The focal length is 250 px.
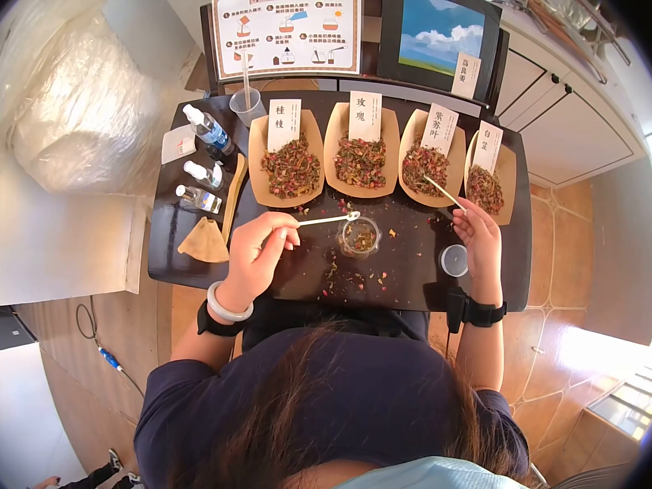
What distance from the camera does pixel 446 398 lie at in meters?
0.178

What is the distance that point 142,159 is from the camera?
0.499 metres

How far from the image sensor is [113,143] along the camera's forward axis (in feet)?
1.286

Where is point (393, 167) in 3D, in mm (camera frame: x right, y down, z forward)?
(112, -126, 388)

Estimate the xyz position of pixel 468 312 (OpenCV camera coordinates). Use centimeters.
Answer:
(22.1, 10.2, 33.2)

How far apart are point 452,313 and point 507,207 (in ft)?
0.765

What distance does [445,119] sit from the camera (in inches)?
14.99

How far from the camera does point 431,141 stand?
0.401 metres

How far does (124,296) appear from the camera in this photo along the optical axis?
1066mm

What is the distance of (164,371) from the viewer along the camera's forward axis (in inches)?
9.57

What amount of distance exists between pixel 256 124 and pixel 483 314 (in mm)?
474

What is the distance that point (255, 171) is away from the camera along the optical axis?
394 mm

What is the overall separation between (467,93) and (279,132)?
1.338 ft

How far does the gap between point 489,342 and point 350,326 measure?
229 mm

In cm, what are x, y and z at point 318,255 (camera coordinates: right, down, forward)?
(-1.6, 2.4, 52.5)

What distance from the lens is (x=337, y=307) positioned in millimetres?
403

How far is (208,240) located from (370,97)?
0.380 metres

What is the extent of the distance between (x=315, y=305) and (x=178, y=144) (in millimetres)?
418
